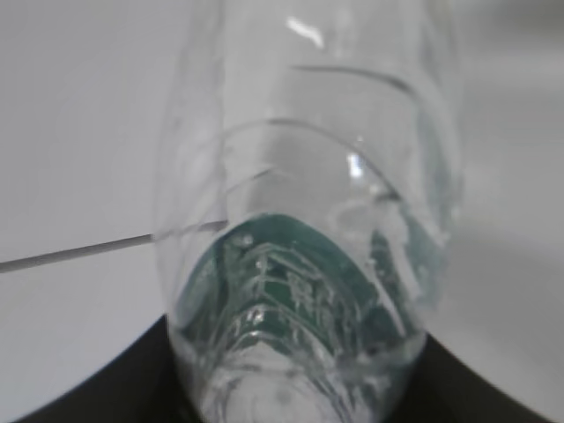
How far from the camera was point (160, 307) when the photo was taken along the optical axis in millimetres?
401

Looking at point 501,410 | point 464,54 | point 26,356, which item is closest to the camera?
point 501,410

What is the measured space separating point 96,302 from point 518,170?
32.3cm

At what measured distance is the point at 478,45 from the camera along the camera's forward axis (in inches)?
8.71

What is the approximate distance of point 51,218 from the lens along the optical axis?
329mm

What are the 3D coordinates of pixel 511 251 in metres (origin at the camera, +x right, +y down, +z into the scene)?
(0.118, 0.028, 0.224)

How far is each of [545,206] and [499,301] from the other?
0.192 feet

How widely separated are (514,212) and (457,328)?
0.259 feet

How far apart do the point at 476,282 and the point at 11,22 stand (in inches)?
13.58

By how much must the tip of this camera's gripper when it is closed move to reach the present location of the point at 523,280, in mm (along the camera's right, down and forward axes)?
(120, 11, 101)

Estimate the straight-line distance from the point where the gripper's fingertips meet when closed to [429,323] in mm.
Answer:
180

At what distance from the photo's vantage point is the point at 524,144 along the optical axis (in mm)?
211

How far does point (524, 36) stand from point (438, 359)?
179mm

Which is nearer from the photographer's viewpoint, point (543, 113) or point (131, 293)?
point (543, 113)

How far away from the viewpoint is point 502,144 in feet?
0.721

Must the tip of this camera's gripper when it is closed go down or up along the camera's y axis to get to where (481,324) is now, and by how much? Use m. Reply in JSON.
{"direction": "down", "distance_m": 0.040}

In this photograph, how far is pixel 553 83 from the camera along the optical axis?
0.197m

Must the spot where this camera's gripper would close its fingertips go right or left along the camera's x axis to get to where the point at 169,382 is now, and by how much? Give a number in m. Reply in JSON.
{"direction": "left", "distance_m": 0.024}

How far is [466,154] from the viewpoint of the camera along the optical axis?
0.772 ft

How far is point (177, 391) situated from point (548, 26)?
0.689 ft

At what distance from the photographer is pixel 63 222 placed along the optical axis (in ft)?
1.099

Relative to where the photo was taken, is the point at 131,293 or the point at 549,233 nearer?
the point at 549,233

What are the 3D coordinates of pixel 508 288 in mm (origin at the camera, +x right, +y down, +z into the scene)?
(118, 48, 228)

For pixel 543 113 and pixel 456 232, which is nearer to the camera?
pixel 543 113

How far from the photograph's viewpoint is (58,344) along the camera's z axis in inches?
13.65

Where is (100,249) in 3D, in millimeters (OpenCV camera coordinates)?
(-149, 43, 356)

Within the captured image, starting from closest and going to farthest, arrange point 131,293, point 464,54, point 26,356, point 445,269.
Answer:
point 464,54 → point 445,269 → point 26,356 → point 131,293
